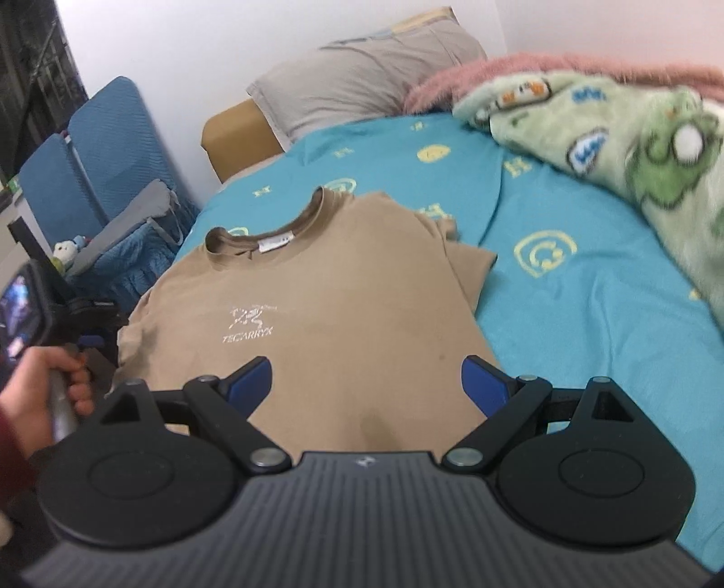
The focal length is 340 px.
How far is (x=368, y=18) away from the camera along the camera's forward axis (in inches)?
33.18

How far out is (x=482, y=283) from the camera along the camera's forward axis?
0.28 metres

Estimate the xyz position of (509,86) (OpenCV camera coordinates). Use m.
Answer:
(0.251, -0.347, 0.490)

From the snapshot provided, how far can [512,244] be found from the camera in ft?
1.18

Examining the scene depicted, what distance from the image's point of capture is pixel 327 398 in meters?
0.24

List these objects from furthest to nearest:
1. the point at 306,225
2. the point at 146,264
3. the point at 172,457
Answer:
the point at 146,264, the point at 306,225, the point at 172,457

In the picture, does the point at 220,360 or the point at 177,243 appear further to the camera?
the point at 177,243

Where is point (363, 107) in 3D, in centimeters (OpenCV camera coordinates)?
(-1.3, -45.6, 80.1)

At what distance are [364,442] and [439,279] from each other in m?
0.15

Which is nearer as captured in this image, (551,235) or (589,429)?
(589,429)

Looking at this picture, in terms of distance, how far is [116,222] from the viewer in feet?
3.03

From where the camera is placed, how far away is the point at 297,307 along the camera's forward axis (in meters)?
0.34

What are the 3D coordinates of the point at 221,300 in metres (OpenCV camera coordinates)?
(-0.185, 0.024, 0.395)

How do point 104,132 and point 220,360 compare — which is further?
point 104,132

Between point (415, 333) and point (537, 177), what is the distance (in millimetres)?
332

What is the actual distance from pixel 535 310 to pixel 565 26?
881 millimetres

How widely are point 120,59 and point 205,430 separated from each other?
1.38 meters

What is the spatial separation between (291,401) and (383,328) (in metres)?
0.10

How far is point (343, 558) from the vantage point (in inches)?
1.32

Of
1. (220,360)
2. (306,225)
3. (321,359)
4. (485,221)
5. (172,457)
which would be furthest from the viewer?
(306,225)

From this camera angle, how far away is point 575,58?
468 mm

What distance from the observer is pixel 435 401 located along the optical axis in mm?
225

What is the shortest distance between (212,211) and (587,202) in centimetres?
73.3
